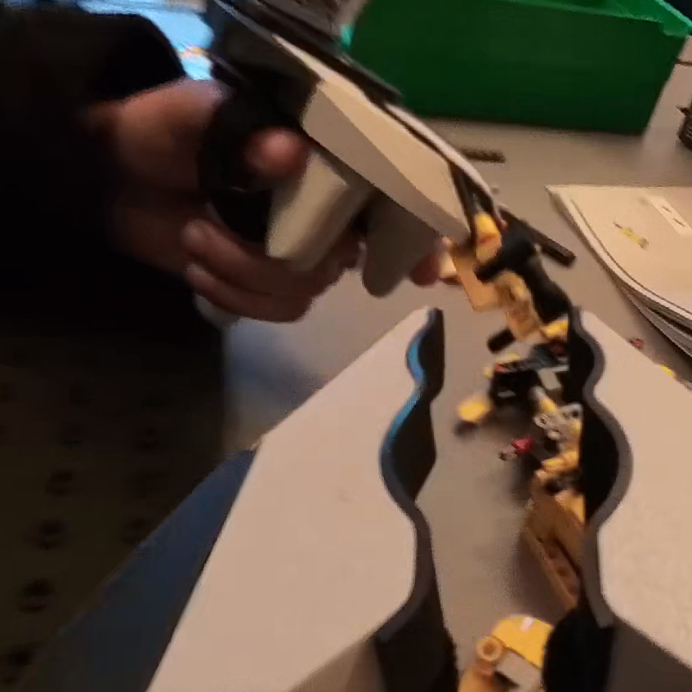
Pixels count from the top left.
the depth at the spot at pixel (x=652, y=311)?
36.0 cm
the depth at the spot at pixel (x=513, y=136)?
56.8 cm
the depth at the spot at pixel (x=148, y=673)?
7.0 cm
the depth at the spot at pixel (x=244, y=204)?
24.3 cm
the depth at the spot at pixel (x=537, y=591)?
23.2 cm
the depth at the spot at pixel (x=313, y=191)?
21.4 cm
